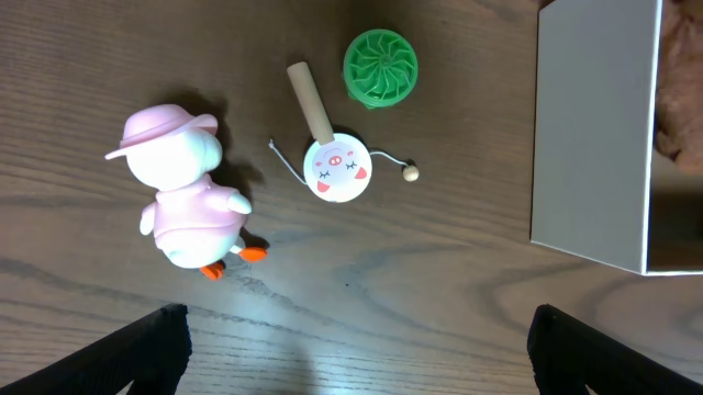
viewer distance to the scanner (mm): no scanner visible
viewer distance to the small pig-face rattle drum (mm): 257
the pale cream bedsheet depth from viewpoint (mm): no pale cream bedsheet in this image
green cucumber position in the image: green cucumber not found
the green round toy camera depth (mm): 238
